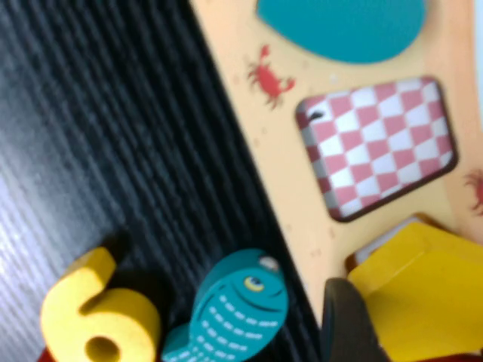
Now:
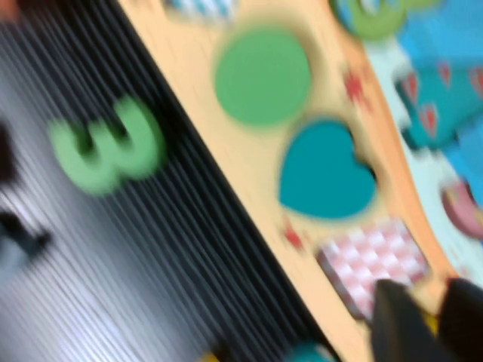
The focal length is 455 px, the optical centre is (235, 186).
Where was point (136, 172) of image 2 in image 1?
out of view
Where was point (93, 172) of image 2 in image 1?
out of view
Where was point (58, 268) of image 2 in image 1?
out of view
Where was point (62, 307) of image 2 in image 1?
out of view
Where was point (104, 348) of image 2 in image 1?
out of view
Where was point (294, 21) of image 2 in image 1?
out of view
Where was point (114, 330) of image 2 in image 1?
out of view
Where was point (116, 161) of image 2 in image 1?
out of view
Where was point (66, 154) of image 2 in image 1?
out of view
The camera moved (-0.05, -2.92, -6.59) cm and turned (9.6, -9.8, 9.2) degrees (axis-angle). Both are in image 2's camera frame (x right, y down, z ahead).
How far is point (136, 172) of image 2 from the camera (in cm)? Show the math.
In image 1: out of view, so can't triangulate
Depth: about 19.1 cm
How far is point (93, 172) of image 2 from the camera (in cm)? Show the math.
In image 1: out of view, so can't triangulate
Depth: about 19.1 cm
